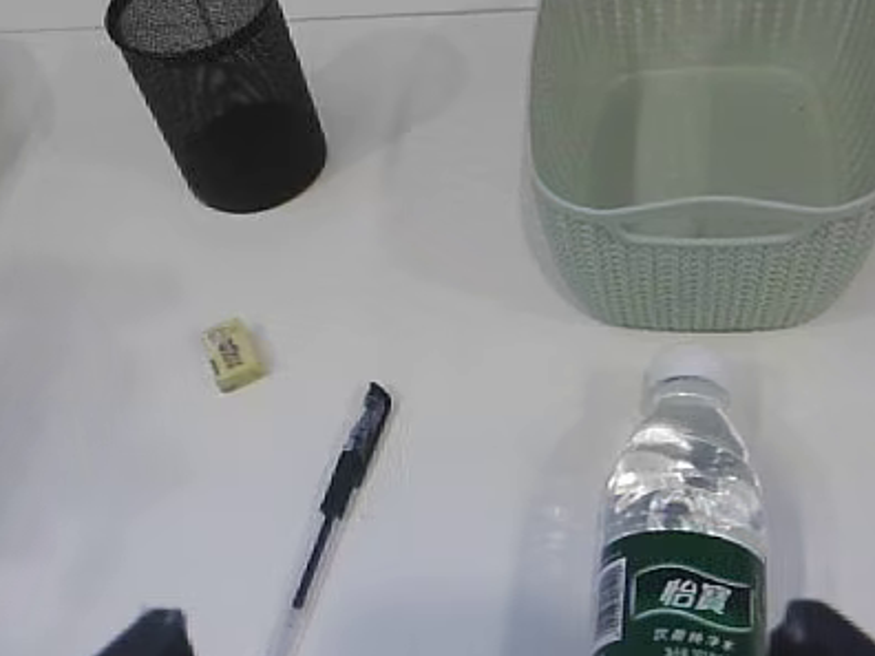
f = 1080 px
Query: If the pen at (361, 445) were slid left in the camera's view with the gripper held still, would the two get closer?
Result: no
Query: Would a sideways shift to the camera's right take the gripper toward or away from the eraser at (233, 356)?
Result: away from
